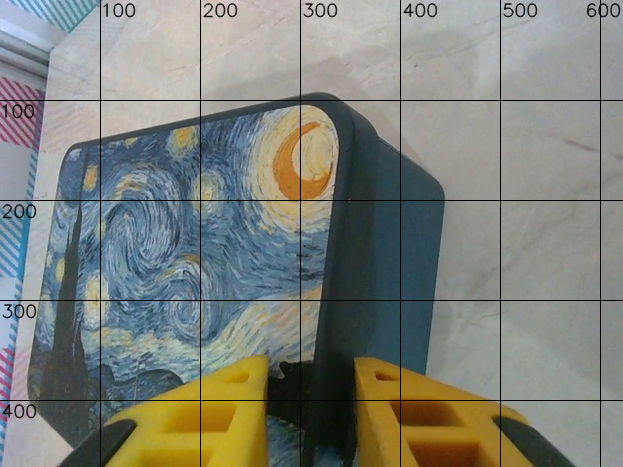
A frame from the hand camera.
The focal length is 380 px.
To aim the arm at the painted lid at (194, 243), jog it 36 mm left and 18 mm up.
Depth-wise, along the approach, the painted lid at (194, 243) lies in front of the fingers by 36 mm.
